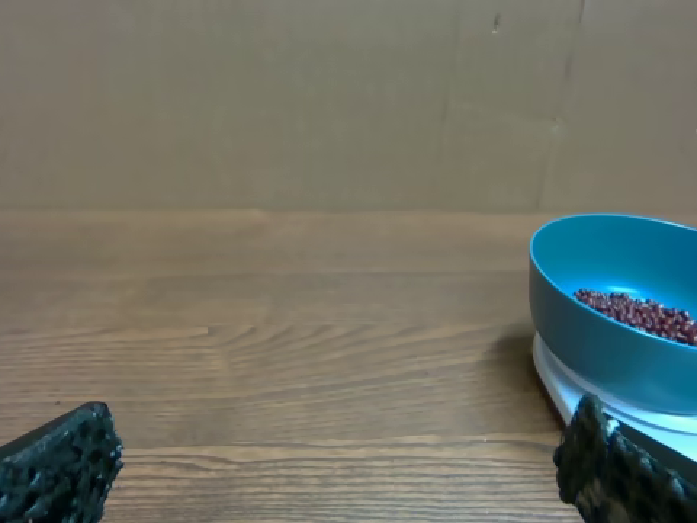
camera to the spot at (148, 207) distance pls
60.6 centimeters
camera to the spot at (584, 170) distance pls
62.5 centimeters
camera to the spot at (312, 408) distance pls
32.2 centimeters
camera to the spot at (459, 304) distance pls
43.9 centimeters
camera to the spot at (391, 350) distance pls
37.9 centimeters
